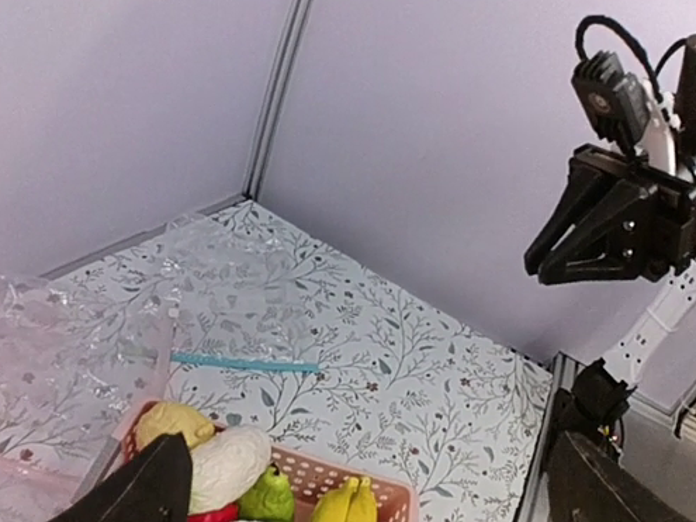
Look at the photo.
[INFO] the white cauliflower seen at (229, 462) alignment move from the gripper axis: Left by 11.1 centimetres, down by 23.3 centimetres.
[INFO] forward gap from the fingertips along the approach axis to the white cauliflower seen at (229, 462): 16.0 centimetres.
